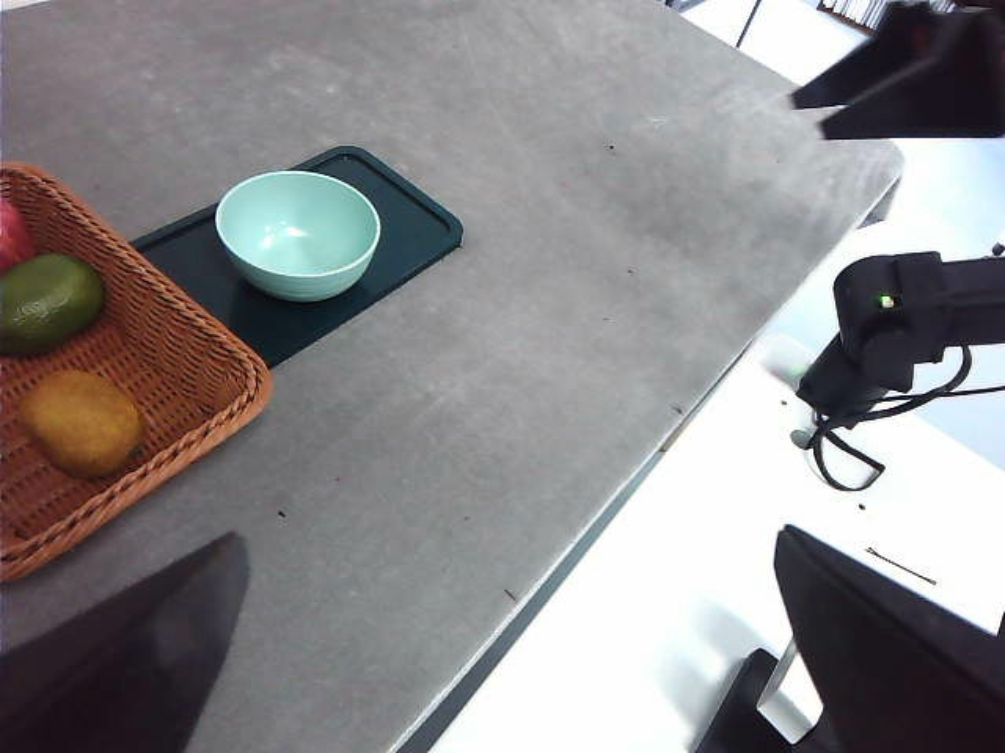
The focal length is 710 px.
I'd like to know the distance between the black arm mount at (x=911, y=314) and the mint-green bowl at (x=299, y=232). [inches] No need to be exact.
19
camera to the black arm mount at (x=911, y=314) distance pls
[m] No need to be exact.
0.51
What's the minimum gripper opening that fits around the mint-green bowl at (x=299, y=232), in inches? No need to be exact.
5
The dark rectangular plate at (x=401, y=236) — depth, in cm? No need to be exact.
65
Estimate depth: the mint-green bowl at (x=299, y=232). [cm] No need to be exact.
61
